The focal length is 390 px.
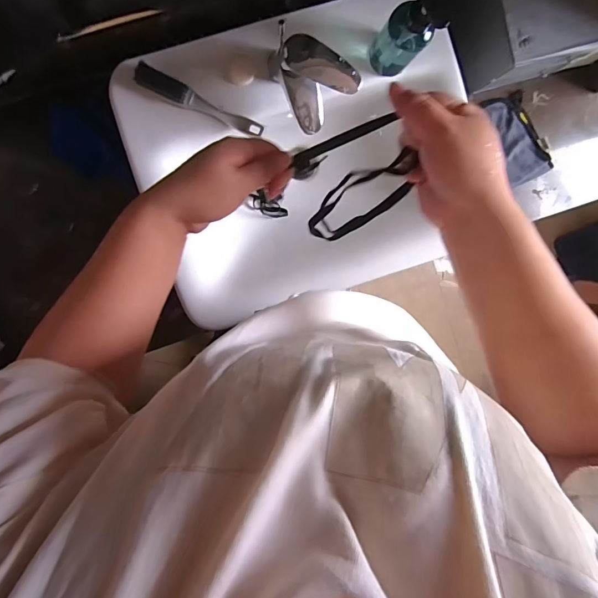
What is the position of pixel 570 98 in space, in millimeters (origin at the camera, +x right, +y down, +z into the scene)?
(526, -393, 740)

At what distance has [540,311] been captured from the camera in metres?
0.301

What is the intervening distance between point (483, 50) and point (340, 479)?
0.760 m

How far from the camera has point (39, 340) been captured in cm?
32.0

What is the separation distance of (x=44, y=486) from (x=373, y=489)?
0.165m

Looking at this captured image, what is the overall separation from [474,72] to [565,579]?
2.535 feet

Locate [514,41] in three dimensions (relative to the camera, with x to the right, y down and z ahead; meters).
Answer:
(0.334, -0.404, 0.581)

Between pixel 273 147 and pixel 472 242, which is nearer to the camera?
pixel 472 242

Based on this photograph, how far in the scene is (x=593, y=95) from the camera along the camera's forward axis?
74.1cm

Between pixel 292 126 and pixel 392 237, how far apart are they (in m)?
0.245

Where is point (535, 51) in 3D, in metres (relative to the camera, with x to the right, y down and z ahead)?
(0.363, -0.384, 0.579)

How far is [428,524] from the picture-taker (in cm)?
17.5

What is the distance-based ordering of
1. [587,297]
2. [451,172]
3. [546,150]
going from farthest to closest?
1. [587,297]
2. [546,150]
3. [451,172]

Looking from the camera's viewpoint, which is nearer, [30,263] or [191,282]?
[191,282]

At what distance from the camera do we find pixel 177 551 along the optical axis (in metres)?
0.166

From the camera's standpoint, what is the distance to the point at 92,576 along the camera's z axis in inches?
6.27

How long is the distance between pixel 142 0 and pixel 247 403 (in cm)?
56.0

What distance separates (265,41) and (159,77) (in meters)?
0.166

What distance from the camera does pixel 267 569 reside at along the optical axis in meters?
0.167

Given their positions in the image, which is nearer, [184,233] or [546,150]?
[184,233]

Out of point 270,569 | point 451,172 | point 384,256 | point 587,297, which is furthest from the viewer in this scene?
point 587,297

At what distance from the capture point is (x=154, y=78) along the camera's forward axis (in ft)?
1.804

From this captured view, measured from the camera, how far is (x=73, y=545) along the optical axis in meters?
0.171
